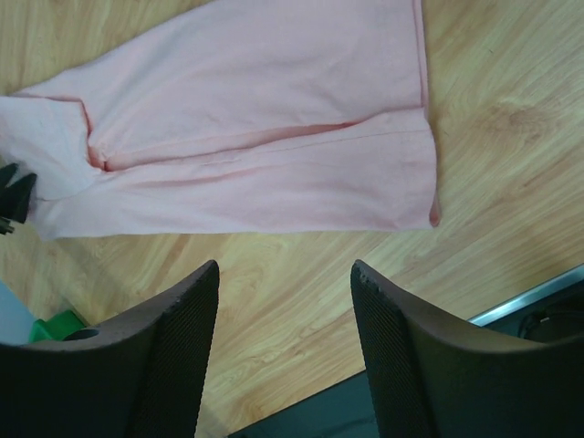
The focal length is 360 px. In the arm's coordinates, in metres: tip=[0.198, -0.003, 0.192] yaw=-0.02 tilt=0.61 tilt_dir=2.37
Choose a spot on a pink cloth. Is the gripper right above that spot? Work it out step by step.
Pink cloth: pixel (268, 116)
Going straight down, the gripper lands at: (386, 155)
Offset right in the picture ≈ -0.109 m
Offset up in the picture ≈ 0.023 m
Picture right, in the arm's axes = (cos(yaw), sin(yaw)) = (cos(-0.02), sin(-0.02)) = (1.000, -0.020)
Picture up, in the arm's axes = (-sin(yaw), cos(yaw)) = (0.020, 1.000)
Move = offset right × picture right + offset up × picture up = -0.109 × (1.000, -0.020) + 0.023 × (0.020, 1.000) = (-0.109, 0.025) m
Goal = tip + move = (0.198, -0.003) + (-0.109, 0.025) = (0.089, 0.022) m
Length of the move = √((-0.109)² + 0.025²) = 0.112 m
Lined up (within 0.02 m)? 0.112 ≥ 0.02, so no
